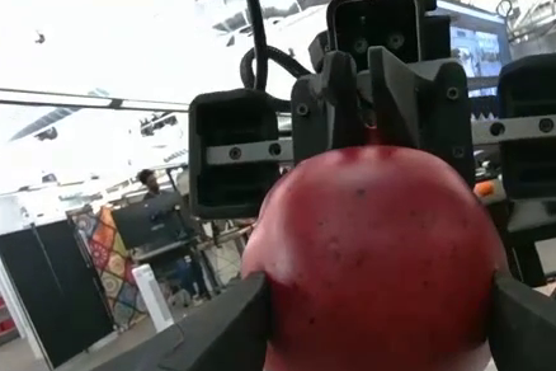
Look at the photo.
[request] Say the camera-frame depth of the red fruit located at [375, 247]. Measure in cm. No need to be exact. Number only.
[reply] 10
